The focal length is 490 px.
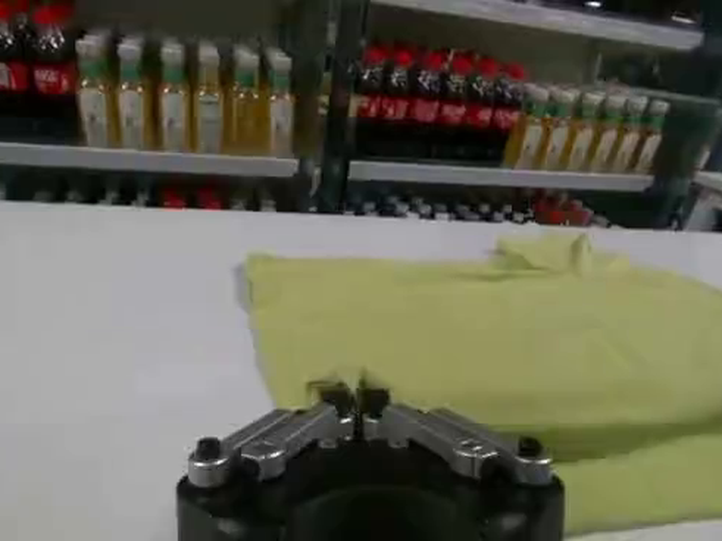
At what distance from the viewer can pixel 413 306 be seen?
1.402 ft

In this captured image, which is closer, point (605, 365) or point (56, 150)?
point (605, 365)

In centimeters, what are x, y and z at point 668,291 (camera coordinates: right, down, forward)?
(32.7, 2.3, 54.0)

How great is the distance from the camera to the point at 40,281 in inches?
14.35

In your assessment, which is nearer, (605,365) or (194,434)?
(194,434)

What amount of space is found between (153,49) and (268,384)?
0.895 m

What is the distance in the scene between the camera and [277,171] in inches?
40.67

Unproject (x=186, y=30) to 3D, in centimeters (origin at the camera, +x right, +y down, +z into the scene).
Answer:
(-42.3, -58.0, 114.3)

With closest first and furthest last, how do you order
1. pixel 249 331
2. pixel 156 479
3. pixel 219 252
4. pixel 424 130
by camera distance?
pixel 156 479 → pixel 249 331 → pixel 219 252 → pixel 424 130

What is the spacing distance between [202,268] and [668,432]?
37.2cm

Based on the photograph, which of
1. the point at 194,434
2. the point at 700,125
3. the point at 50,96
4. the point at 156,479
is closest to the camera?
the point at 156,479

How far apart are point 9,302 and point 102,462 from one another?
0.584ft

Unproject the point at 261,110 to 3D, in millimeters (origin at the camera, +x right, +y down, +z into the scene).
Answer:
(-210, -333, 1004)

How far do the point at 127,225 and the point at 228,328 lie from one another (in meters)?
0.208

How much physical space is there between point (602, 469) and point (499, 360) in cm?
10.4

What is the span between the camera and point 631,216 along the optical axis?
1.482 metres

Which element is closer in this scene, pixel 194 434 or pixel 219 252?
pixel 194 434

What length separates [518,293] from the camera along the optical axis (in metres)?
0.483

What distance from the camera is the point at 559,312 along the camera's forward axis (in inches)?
18.14

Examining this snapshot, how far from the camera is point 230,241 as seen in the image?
482 millimetres

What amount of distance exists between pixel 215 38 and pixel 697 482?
124.3cm

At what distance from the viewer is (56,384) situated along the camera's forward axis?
0.272 m

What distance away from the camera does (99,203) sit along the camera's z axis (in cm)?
104.1
